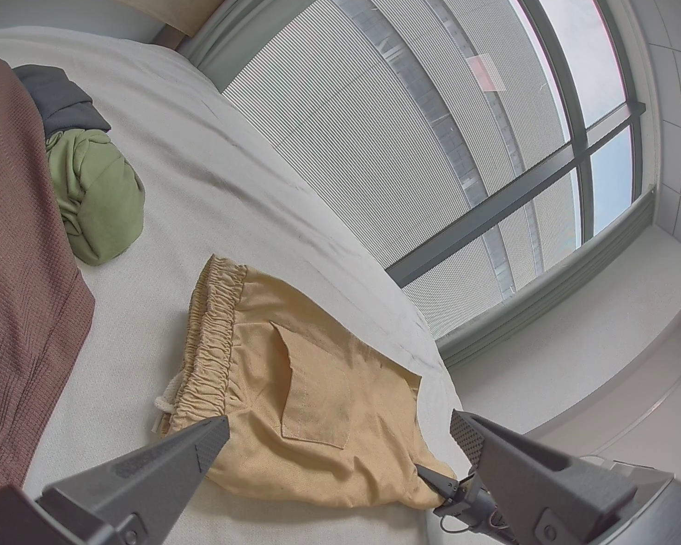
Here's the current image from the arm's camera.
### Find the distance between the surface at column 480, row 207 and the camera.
1353 millimetres, roughly.

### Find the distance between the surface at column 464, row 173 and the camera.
1243 millimetres, roughly.

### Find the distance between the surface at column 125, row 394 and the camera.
108 millimetres, roughly.

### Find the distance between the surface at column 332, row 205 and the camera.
1249 millimetres, roughly.

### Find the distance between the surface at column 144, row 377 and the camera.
127 millimetres, roughly.

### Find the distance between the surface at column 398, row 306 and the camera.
1030 millimetres, roughly.

